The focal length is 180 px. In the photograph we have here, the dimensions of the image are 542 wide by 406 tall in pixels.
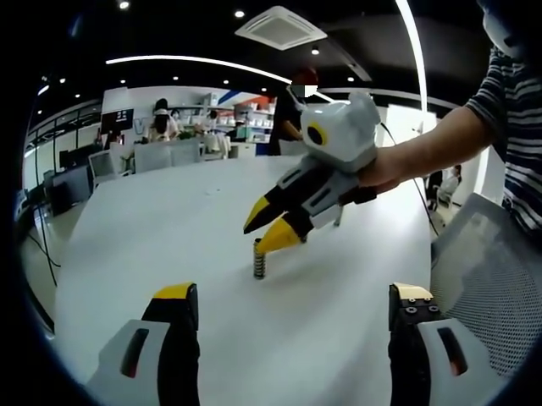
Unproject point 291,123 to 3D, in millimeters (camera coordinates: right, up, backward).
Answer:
(37, 713, -1386)

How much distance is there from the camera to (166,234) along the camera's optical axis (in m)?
0.280

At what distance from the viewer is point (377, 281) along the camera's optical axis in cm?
22.7

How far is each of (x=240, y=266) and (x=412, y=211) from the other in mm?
596

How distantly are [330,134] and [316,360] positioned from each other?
0.216 m

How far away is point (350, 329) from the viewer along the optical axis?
154 mm

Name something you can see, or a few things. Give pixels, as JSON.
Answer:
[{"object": "coiled wire spring", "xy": [260, 265]}]

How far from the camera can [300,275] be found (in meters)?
0.236

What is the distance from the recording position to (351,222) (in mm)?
404

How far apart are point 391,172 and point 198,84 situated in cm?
543.7

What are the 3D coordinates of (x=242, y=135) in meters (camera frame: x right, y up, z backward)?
(-1.038, 1.680, -3.840)

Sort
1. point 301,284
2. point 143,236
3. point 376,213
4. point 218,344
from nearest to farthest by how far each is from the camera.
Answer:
1. point 218,344
2. point 301,284
3. point 143,236
4. point 376,213

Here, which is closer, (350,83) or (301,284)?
(301,284)

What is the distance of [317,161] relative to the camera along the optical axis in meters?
0.214

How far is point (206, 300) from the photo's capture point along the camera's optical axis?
0.570ft

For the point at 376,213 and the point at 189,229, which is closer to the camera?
the point at 189,229

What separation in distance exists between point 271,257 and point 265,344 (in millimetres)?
144

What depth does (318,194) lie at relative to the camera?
0.188 metres
